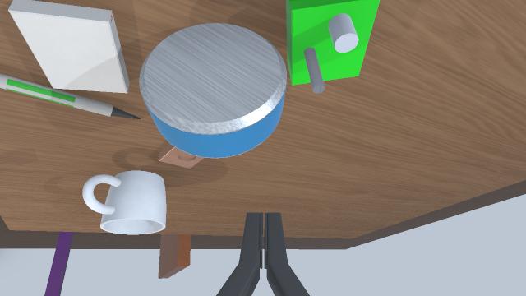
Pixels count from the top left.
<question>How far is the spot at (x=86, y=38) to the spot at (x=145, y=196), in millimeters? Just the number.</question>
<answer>210</answer>
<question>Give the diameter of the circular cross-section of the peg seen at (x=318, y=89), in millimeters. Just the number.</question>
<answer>7</answer>
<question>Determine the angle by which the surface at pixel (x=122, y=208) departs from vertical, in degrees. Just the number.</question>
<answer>2</answer>
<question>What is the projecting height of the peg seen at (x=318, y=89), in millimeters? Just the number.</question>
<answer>31</answer>
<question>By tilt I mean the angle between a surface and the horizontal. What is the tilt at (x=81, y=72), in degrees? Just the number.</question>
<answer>0</answer>
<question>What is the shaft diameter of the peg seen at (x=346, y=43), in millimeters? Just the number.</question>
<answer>13</answer>
